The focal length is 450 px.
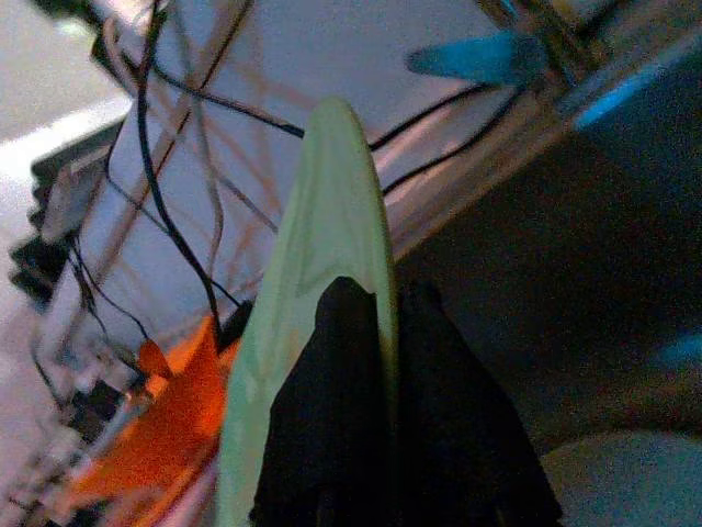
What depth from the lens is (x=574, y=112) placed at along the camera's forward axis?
23.3 centimetres

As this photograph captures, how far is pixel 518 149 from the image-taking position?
0.849 feet

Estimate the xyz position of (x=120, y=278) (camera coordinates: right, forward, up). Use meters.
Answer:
(-0.312, 0.598, -0.024)

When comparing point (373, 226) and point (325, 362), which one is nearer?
point (325, 362)

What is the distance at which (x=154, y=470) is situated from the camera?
0.35m

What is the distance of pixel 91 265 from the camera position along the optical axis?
585 millimetres

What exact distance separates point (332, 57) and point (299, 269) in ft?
0.72

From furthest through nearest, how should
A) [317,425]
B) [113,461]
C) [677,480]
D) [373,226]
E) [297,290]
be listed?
[113,461] > [677,480] > [297,290] > [373,226] > [317,425]

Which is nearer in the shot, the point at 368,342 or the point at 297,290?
the point at 368,342

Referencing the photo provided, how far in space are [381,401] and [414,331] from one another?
0.01 m

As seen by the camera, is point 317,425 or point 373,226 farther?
point 373,226

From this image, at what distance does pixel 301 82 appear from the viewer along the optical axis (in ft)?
1.14

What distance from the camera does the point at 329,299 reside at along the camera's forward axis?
82 millimetres

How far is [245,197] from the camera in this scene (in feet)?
1.44

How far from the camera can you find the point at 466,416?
0.199ft

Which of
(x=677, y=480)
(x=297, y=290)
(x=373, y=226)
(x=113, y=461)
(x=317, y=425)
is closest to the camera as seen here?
(x=317, y=425)

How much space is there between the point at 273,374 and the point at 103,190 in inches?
14.91

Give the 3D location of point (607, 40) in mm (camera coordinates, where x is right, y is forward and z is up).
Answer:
(152, 255, 130)

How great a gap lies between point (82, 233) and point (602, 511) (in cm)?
57.9

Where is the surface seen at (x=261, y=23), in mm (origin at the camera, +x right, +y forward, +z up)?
(-65, 325, 177)

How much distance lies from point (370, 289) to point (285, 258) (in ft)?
0.35

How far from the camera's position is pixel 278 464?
0.06m
